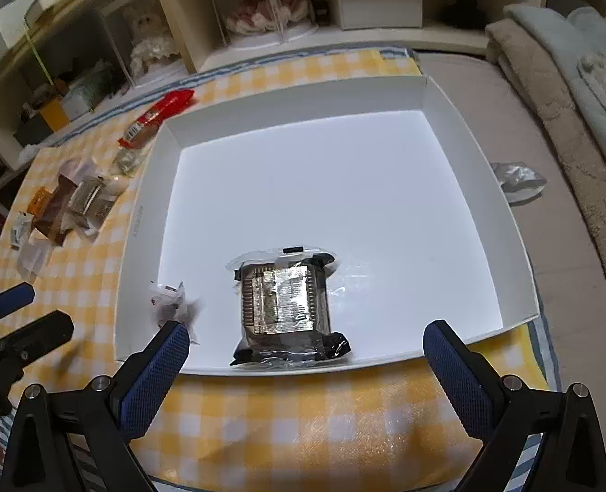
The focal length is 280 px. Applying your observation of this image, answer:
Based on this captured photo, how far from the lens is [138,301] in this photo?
0.212 m

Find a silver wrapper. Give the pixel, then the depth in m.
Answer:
(517, 176), 0.240 m

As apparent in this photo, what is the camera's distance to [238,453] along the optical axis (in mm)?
160

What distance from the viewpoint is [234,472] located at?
152 millimetres

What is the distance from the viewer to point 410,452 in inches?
5.68

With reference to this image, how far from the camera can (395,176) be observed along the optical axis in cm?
25.3

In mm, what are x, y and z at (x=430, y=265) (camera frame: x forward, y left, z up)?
(210, -102, -16)

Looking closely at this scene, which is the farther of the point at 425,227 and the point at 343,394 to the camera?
the point at 425,227

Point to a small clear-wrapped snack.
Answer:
[168,302]

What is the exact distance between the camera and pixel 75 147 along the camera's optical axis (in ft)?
1.254

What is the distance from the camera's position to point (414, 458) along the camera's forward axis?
5.58 inches

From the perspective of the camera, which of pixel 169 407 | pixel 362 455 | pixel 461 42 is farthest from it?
pixel 461 42

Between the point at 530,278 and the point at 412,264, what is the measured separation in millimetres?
95

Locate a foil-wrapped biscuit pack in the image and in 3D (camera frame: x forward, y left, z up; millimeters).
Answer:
(285, 302), at (190, 12, -39)

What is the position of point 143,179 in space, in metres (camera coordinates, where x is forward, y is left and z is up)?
(0.244, 0.158, 0.066)

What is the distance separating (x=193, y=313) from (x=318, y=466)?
0.157m

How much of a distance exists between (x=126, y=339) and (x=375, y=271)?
208 millimetres

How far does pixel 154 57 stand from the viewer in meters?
0.409

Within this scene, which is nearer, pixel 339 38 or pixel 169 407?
pixel 169 407

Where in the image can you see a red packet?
(159, 117)

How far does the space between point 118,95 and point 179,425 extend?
64.1 cm

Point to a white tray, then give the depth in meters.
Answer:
[457,132], 0.227 meters
